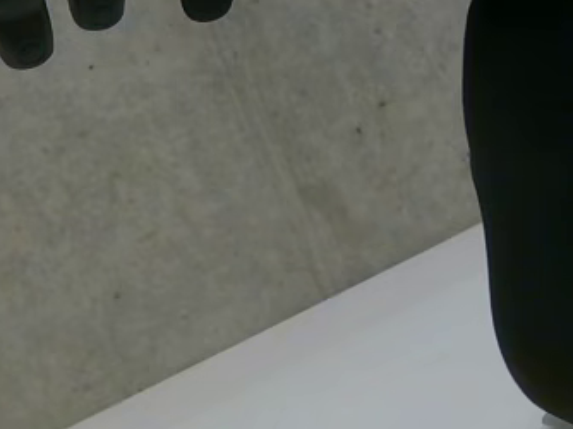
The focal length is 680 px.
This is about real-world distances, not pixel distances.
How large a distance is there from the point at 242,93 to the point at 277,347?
0.867ft

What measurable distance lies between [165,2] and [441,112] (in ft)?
1.05

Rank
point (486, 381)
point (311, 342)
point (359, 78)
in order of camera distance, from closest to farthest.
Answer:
point (486, 381) < point (311, 342) < point (359, 78)

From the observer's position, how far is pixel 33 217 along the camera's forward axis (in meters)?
0.64

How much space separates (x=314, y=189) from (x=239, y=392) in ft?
0.85

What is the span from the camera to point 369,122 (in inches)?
29.48

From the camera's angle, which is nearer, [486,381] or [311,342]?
[486,381]

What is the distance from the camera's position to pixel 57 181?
2.137 feet

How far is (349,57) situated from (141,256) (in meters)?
0.31

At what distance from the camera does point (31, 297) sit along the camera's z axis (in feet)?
2.10

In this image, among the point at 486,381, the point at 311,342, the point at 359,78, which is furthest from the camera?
the point at 359,78

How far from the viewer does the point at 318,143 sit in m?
0.73

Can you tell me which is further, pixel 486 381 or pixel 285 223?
pixel 285 223

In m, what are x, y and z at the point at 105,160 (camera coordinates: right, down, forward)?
(-0.180, -0.053, 0.665)

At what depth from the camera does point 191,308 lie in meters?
0.69

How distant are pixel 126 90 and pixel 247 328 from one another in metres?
0.27

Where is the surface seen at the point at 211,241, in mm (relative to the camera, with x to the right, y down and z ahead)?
(-78, 28, 695)

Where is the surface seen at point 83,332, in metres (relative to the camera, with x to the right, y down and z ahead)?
(-0.204, 0.118, 0.654)

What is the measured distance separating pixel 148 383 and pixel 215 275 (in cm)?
13.1

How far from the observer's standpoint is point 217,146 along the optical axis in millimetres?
699

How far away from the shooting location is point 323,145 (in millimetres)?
733

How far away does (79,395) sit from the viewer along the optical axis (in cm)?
65.2

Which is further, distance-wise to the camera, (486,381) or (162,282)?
(162,282)
